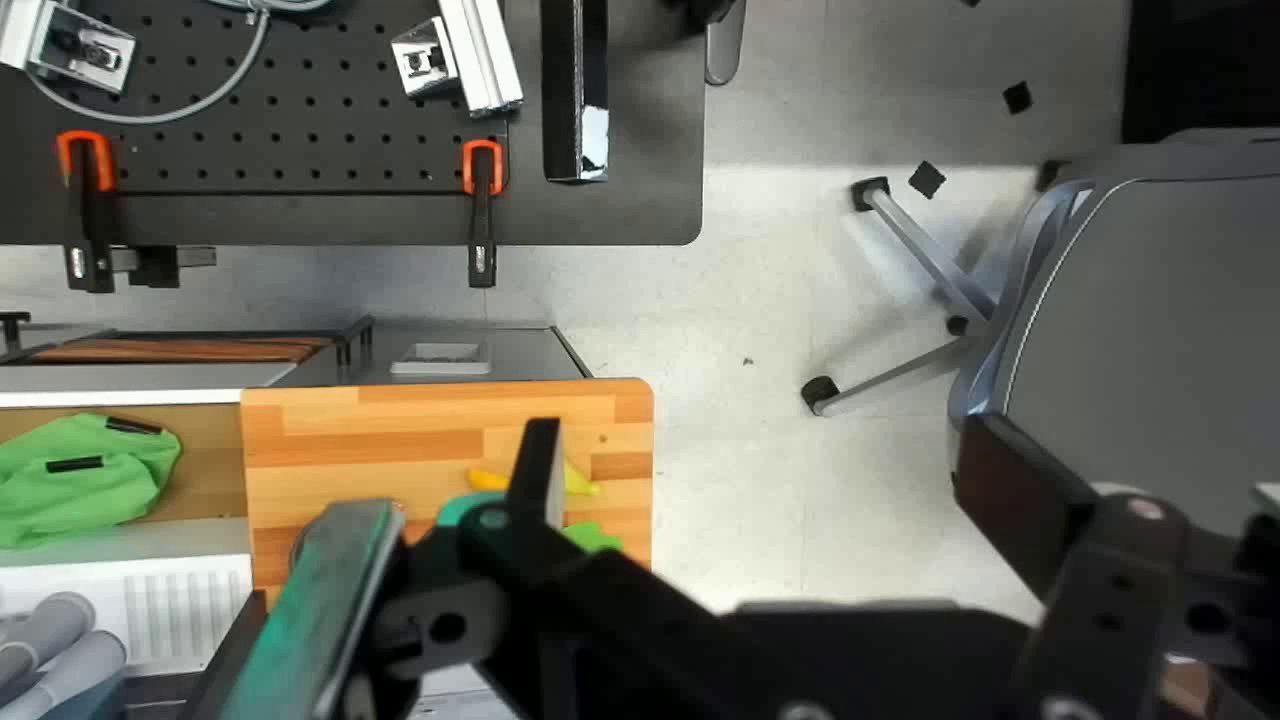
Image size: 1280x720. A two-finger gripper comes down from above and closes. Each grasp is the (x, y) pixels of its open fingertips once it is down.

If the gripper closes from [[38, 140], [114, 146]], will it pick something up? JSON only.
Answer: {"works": false, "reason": "off_balance"}

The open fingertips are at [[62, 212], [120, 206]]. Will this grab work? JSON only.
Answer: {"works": true}

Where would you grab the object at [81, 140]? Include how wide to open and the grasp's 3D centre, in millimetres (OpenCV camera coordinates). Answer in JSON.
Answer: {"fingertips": [[63, 209], [125, 211]], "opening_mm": 38, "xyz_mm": [-372, -102, 503]}

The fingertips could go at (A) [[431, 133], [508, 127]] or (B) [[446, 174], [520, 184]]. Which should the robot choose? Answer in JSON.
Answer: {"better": "B", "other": "slips"}

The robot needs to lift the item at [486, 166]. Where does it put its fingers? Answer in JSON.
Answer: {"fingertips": [[456, 213], [507, 215]]}

